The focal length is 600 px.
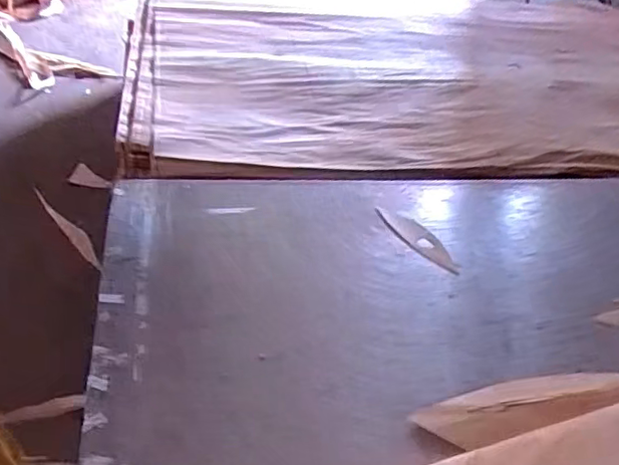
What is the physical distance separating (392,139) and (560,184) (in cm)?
67.9

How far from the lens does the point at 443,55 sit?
6.873 feet

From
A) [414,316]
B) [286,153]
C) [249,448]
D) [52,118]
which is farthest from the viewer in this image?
[52,118]

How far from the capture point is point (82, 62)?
2.578m

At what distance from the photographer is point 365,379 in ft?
2.481

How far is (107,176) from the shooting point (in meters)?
2.194

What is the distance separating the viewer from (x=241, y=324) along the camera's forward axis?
2.648 feet

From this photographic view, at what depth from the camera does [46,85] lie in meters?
2.615

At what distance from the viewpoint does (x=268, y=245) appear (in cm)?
93.2

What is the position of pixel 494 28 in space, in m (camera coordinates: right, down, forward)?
(0.705, -0.778, 2.321)

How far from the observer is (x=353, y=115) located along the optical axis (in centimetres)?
180.1

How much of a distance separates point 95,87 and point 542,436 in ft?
7.680

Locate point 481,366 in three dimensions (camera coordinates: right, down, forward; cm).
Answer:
(22.4, 17.4, 79.1)

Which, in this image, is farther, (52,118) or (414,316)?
(52,118)

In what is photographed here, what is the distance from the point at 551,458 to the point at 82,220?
1.751 m

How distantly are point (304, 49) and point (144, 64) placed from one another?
55.2 centimetres

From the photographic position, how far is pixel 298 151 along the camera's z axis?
167.8 cm

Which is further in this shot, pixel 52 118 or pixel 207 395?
pixel 52 118

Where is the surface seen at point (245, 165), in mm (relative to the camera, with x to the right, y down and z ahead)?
(-171, -178, 1603)

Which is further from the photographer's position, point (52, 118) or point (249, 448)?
point (52, 118)

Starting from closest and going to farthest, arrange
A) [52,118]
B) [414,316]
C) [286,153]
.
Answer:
[414,316]
[286,153]
[52,118]

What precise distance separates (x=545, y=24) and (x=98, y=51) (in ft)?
6.016

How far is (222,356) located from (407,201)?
1.502 feet
